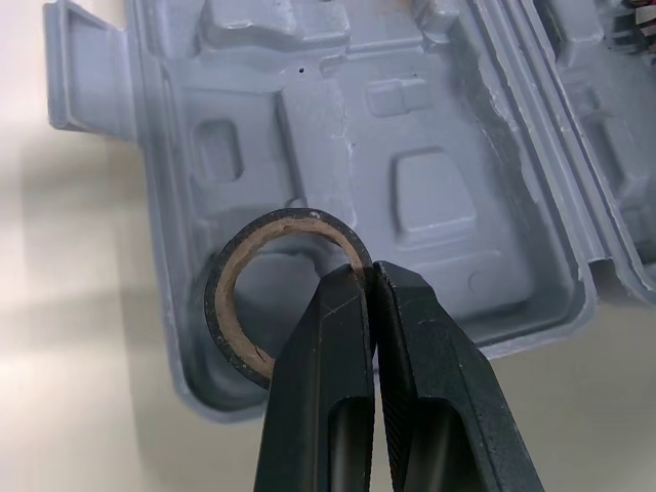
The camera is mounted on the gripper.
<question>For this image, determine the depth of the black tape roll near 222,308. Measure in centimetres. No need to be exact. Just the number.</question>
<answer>10</answer>
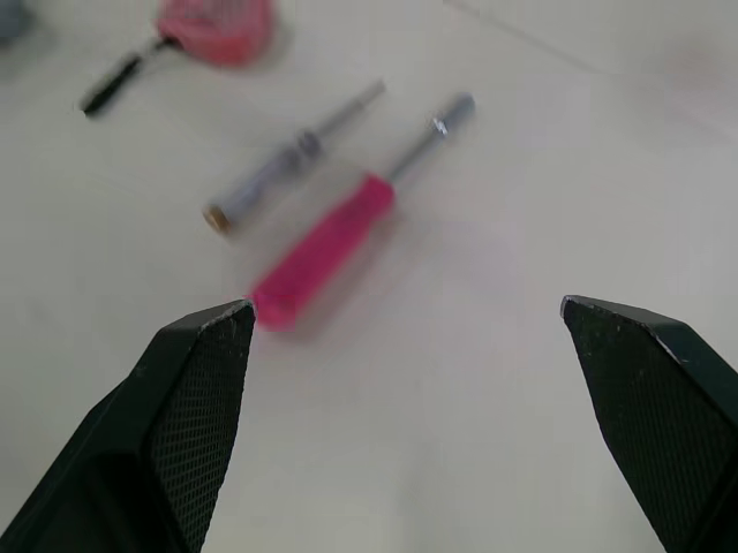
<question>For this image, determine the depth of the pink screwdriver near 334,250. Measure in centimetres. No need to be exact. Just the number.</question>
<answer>20</answer>
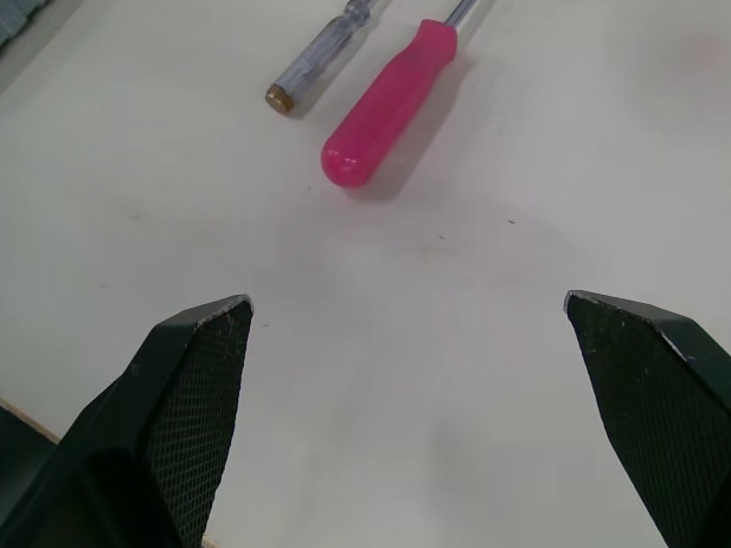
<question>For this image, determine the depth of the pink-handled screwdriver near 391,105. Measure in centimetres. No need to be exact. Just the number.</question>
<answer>19</answer>
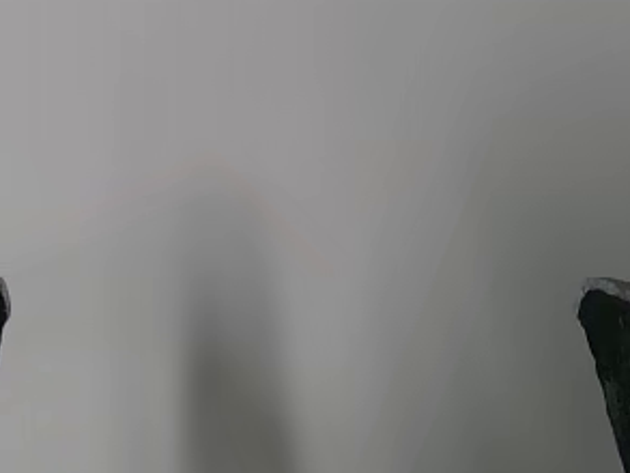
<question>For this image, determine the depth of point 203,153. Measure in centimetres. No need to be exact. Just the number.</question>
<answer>16</answer>
